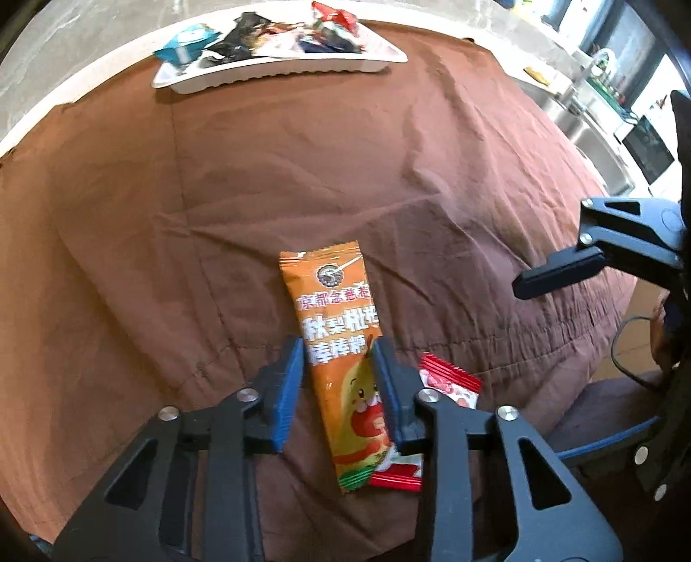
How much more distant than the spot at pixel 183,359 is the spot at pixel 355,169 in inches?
2.4 in
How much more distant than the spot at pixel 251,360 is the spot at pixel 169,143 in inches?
1.9 in
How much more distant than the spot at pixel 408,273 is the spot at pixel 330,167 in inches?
1.0 in
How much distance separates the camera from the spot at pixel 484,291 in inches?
6.3 in
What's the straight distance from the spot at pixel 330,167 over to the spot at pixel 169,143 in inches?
5.7 in
